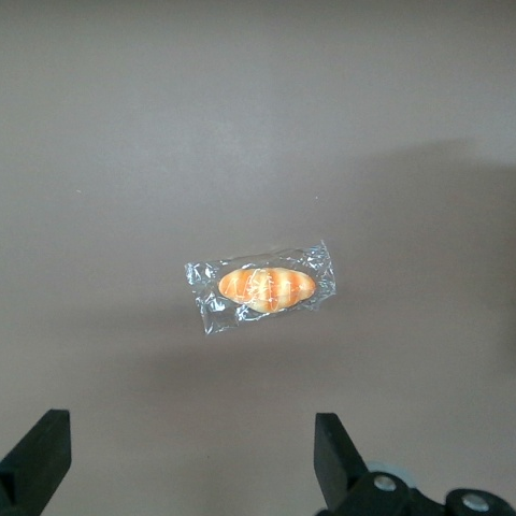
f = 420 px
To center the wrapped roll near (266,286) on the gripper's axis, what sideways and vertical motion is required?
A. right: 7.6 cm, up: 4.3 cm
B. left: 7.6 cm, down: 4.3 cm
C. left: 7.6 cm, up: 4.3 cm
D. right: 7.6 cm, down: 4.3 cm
D.
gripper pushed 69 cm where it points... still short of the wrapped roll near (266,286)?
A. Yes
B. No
B.
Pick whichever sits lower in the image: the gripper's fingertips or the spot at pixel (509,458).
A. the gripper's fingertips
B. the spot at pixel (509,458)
B.
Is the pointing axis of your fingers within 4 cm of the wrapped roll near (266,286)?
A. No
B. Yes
A.
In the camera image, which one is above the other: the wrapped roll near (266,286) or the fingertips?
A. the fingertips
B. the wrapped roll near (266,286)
B.
